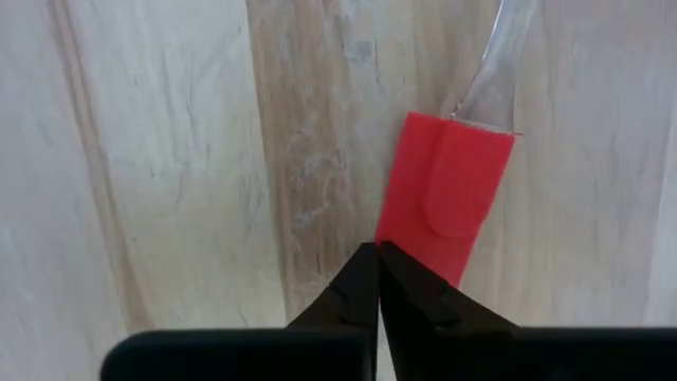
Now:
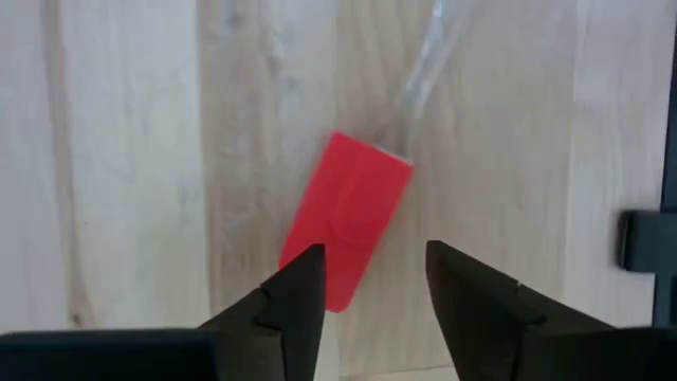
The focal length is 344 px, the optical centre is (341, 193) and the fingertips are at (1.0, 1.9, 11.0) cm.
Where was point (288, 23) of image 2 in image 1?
out of view
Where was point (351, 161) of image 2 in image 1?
[438, 144]
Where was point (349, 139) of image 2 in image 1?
[433, 120]
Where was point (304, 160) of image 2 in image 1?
[381, 143]
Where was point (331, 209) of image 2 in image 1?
[420, 200]
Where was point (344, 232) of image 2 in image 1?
[438, 224]
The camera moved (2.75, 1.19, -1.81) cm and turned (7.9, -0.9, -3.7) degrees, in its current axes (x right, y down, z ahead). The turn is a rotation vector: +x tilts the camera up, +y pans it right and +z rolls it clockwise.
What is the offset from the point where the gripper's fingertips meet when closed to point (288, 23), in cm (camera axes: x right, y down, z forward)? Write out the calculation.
Match in image 1: out of view, so can't triangulate
Depth by eye ≈ 11.9 cm
Right of the camera = (x − centre x) × depth / focal length = (288 − 341) × 11.9 / 344 = -1.8 cm
Down from the camera = (y − centre y) × depth / focal length = (23 − 193) × 11.9 / 344 = -5.9 cm
From the fingertips = (right, down, depth) − fingertips = (-1.8, -5.9, 11.9) − (1.0, 1.9, 11.0) = (-2.8, -7.8, 0.9) cm
If I closed now, would that point be between the fingertips? no
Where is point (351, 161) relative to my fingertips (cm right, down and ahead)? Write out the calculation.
Match in image 1: (438, 144)
Lens distortion: small
With the camera's turn undone = (438, 144) rotated by (-7.9, 0.9, 3.7) degrees = (444, 198)
Disparity in x = 444 − 351 = 93 px
Pixels from centre = 444 − 341 = 103 px
Depth = (focal length × move right − pixels from centre × move ahead) / disparity = (344 × 2.75 − 103 × (-1.81)) / 93 = (946 − (-186.43)) / 93 = 1132.43 / 93 = 12.2 cm
Right of the camera = (x − centre x) × depth / focal length = (351 − 341) × 12.2 / 344 = 0.4 cm
Down from the camera = (y − centre y) × depth / focal length = (161 − 193) × 12.2 / 344 = -1.1 cm
From the fingertips = (right, down, depth) − fingertips = (0.4, -1.1, 12.2) − (1.0, 1.9, 11.0) = (-0.6, -3.0, 1.2) cm
If I closed now, would that point be between the fingertips? no
